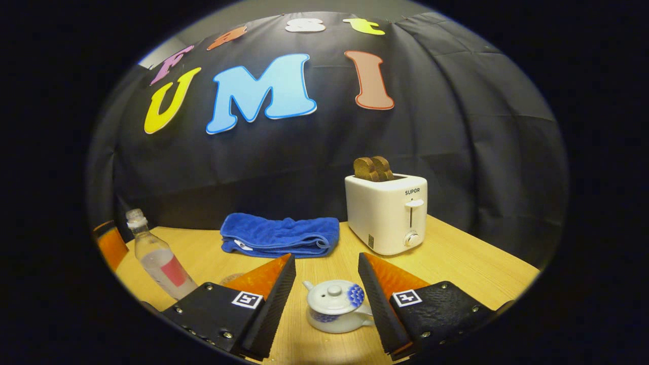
[request] quick check: the spot at <240, 290> or the white toaster at pixel <388, 213> closer to cam?
[reply] spot at <240, 290>
[request] Report the depth value at the blue towel at pixel <280, 235>. (in meters) Leave out the unit.
[reply] 0.372
[request] How far off is the spot at <416, 84> from whoever took this picture? (in meters) Leave out the unit.
[reply] 0.442
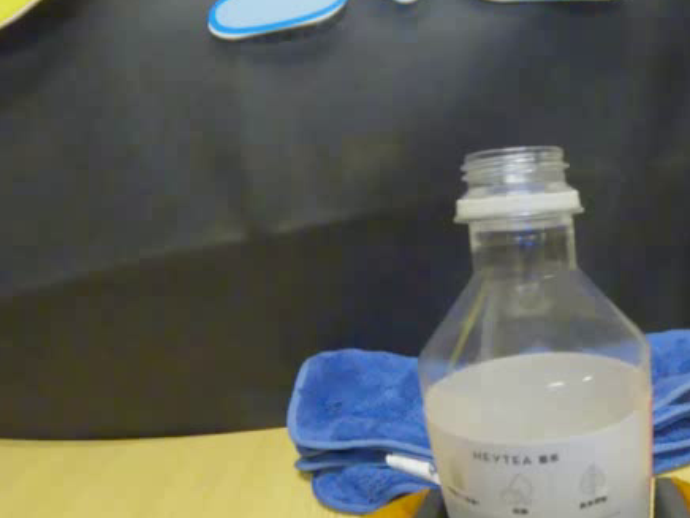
[request] quick check: the spot at <614, 295> or the blue towel at pixel <687, 401> closer to cam?
[reply] blue towel at pixel <687, 401>
[request] Report the depth value at the spot at <519, 159>. (in meters) Leave out the unit.
[reply] 0.117
[request] How far off is the spot at <638, 517> from whoever took this picture? (in meters) Leave out the unit.
[reply] 0.107
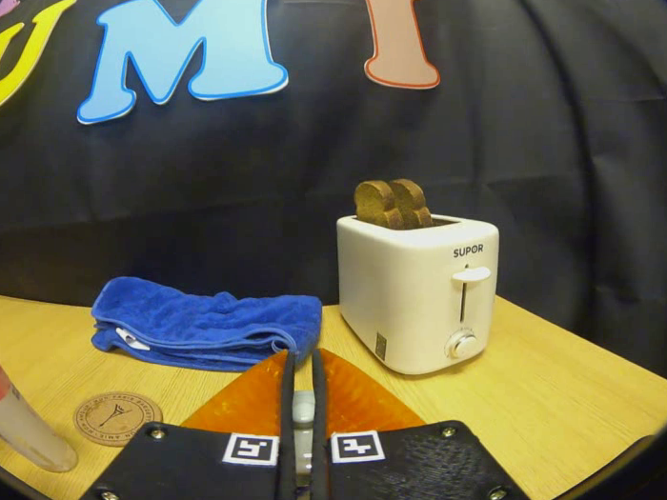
[request] quick check: the toaster at pixel <418, 293> or the spot at <492, 42> closer to cam?
[reply] toaster at pixel <418, 293>
[request] Report the depth value at the towel at pixel <203, 325>. (in meters) Leave out the unit.
[reply] 0.348
[request] How far off is the coaster at pixel <117, 418> from whoever took this picture? (in meters) Leave out the unit.
[reply] 0.175
